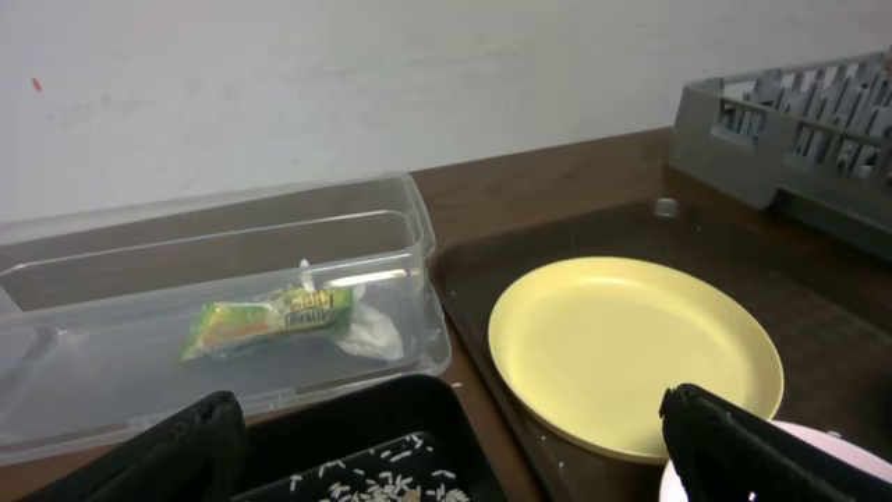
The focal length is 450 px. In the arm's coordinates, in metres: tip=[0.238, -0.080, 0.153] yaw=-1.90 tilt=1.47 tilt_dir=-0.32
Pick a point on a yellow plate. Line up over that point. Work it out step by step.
Yellow plate: pixel (615, 328)
Where the gripper would land: below the image
Error right in the image ≈ 0.119 m
Error up in the image ≈ 0.195 m
Image right, in the arm's axes = (cos(yaw), sin(yaw)) = (cos(-1.90), sin(-1.90)) = (-0.323, -0.946)
Image up, in the arm's axes = (-sin(yaw), cos(yaw)) = (0.946, -0.323)
Move = error right * image right + error up * image up = 0.119 * (-0.323, -0.946) + 0.195 * (0.946, -0.323) = (0.146, -0.176) m
New position = tip + move = (0.238, -0.080) + (0.146, -0.176) = (0.384, -0.256) m
Distance to move = sqrt(0.146^2 + (-0.176)^2) = 0.229 m
Lined up before the move (within 0.02 m)? 0.229 >= 0.02, so no
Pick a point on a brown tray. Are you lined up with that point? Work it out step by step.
Brown tray: pixel (828, 326)
Where the gripper would land: below the image
Error right in the image ≈ 0.274 m
Error up in the image ≈ 0.189 m
Image right, in the arm's axes = (cos(yaw), sin(yaw)) = (cos(-1.90), sin(-1.90)) = (-0.323, -0.946)
Image up, in the arm's axes = (-sin(yaw), cos(yaw)) = (0.946, -0.323)
Move = error right * image right + error up * image up = 0.274 * (-0.323, -0.946) + 0.189 * (0.946, -0.323) = (0.090, -0.320) m
New position = tip + move = (0.238, -0.080) + (0.090, -0.320) = (0.328, -0.400) m
Distance to move = sqrt(0.090^2 + (-0.320)^2) = 0.332 m
Lined up (within 0.02 m)? 0.332 >= 0.02, so no
